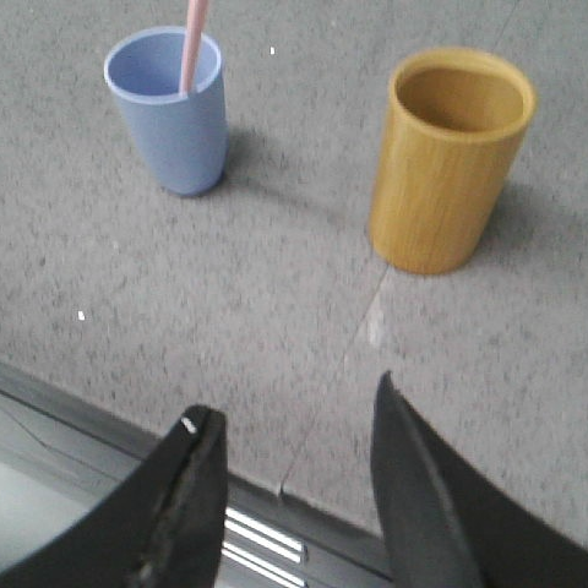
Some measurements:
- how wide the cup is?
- Best guess: 6.8 cm.
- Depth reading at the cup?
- 38.8 cm or so.
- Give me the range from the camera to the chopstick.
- Estimated at 34.3 cm.
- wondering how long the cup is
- Roughly 11.7 cm at its longest.
